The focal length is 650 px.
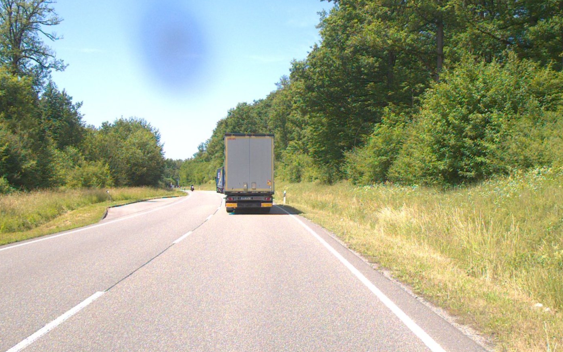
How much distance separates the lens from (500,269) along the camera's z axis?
11.4m

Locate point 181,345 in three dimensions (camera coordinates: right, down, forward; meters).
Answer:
(-0.96, 1.55, 6.25)

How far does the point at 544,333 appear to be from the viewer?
6706mm

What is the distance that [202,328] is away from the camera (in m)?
6.96

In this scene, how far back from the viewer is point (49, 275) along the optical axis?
432 inches

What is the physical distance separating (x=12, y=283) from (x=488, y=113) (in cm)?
2138

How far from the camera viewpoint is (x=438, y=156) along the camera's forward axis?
94.9 feet

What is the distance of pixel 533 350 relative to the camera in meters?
5.83

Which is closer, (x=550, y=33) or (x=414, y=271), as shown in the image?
(x=414, y=271)

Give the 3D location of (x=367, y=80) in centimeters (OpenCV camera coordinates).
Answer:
(918, -970, 6937)

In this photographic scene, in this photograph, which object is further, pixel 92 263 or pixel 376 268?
pixel 92 263

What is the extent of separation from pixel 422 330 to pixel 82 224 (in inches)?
779

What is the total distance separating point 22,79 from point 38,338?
76.4m

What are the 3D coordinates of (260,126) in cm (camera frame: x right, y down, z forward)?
(-106, -237, 3239)

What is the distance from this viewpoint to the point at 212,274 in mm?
11000

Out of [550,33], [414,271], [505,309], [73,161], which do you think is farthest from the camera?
[73,161]

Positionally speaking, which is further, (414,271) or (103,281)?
(414,271)

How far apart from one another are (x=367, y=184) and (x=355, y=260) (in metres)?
31.2

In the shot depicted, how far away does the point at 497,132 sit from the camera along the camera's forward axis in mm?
27603

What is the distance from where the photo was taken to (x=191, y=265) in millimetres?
12354

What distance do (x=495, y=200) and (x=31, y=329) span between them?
16.7 m

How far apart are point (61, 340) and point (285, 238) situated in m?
12.4

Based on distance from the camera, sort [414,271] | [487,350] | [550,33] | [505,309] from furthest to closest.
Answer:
[550,33] > [414,271] > [505,309] > [487,350]
